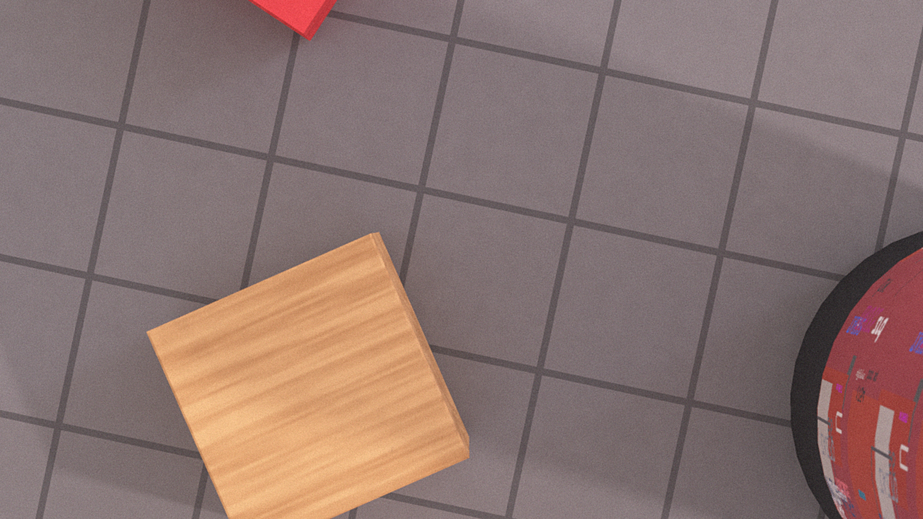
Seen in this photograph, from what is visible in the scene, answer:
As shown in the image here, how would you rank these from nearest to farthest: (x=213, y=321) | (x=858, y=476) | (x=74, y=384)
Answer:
(x=858, y=476) → (x=213, y=321) → (x=74, y=384)

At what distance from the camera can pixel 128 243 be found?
513 millimetres

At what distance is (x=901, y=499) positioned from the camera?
384 millimetres

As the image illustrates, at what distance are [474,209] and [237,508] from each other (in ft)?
0.283

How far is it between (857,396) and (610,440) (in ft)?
0.302

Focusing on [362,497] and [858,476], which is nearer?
[858,476]

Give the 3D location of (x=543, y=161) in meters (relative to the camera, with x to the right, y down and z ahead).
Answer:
(0.017, -0.020, 0.513)

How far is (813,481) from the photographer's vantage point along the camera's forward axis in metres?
0.501

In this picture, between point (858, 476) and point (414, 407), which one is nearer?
point (858, 476)

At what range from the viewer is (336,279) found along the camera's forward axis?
46.7cm

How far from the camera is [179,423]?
514 millimetres

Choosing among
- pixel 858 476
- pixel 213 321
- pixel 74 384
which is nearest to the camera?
pixel 858 476

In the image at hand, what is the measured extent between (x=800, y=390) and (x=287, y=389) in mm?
107

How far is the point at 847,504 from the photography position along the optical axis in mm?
453

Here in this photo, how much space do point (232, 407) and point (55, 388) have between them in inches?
2.45

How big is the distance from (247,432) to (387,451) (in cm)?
2.7

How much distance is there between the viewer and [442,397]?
46.8 cm

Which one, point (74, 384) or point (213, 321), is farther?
point (74, 384)

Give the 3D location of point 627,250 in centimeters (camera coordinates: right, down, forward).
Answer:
(3.5, -0.2, 51.3)

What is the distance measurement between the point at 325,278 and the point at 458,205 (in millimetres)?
55

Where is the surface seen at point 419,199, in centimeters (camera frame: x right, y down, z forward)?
(-0.9, -1.3, 51.3)

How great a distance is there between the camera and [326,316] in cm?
46.7

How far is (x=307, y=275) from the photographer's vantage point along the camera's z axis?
1.532 feet
